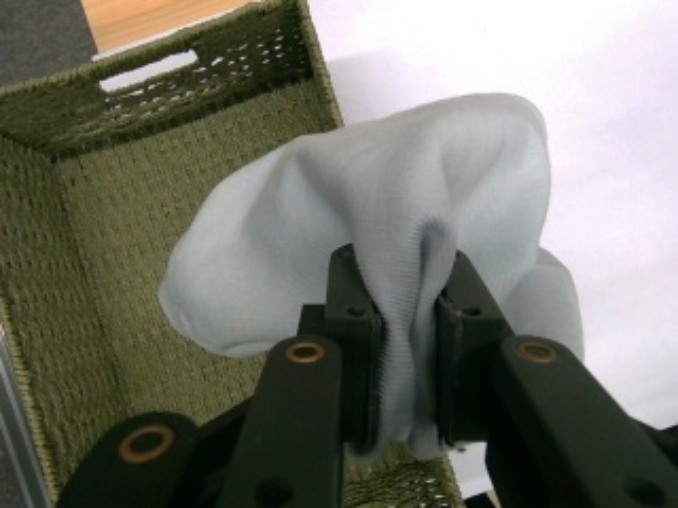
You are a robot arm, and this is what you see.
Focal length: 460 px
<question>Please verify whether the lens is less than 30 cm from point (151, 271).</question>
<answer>no</answer>
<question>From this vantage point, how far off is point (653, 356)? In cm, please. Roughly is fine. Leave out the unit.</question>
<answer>41</answer>
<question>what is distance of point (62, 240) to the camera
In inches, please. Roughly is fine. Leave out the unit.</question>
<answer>16</answer>
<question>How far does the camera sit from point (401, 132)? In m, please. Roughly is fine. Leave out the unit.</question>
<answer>0.11</answer>
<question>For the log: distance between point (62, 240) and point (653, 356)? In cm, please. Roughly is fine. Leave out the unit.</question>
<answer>53</answer>
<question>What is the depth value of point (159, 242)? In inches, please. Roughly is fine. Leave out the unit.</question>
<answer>16</answer>
